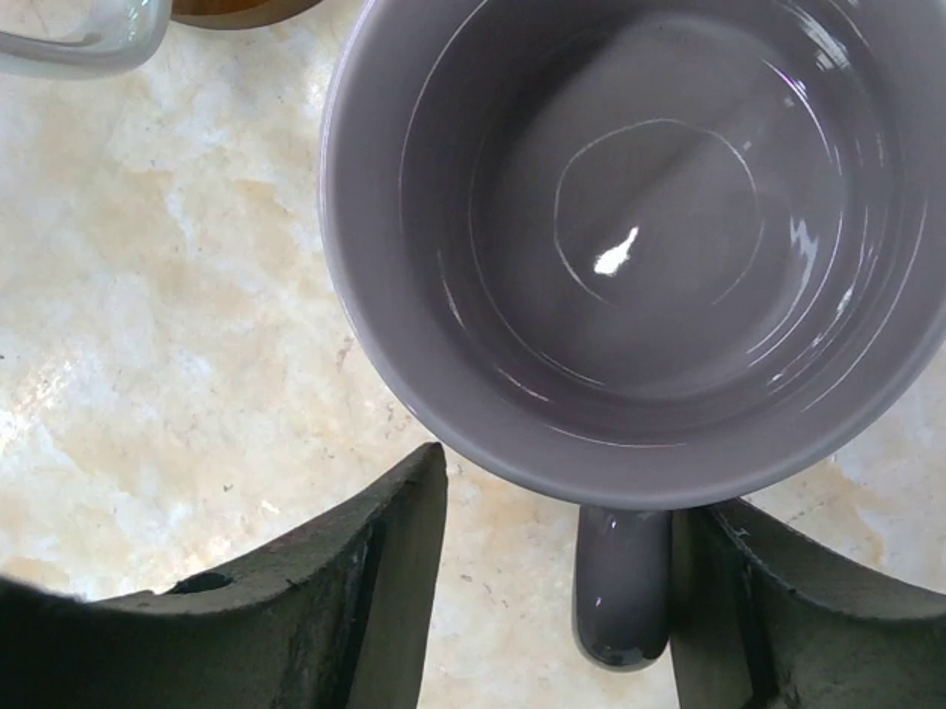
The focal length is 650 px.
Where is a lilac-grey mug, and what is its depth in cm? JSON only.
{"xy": [661, 189], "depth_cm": 11.6}
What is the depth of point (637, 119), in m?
0.114
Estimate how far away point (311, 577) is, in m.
0.075
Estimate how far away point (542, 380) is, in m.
0.112
